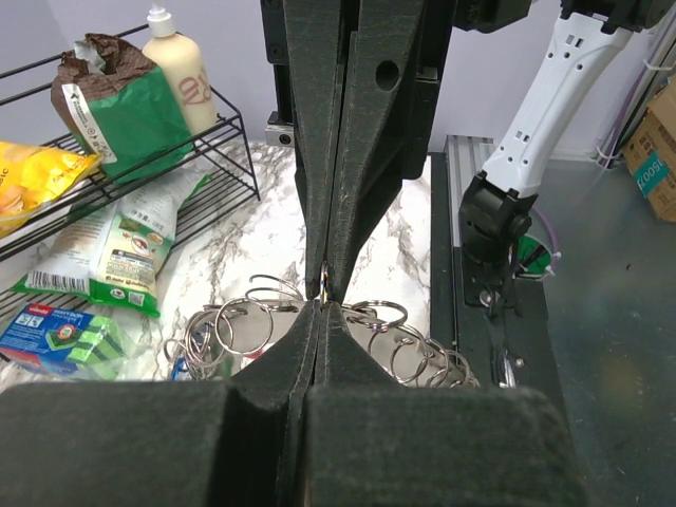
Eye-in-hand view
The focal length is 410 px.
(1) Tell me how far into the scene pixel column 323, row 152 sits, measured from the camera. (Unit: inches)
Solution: 5.7 in
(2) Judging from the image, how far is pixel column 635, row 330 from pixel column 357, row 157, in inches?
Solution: 23.1 in
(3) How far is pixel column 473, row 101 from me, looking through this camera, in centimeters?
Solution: 78.2 cm
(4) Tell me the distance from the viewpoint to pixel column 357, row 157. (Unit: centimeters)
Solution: 14.3 cm
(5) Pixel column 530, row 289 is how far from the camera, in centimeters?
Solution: 60.0 cm
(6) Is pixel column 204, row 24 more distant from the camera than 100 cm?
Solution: no
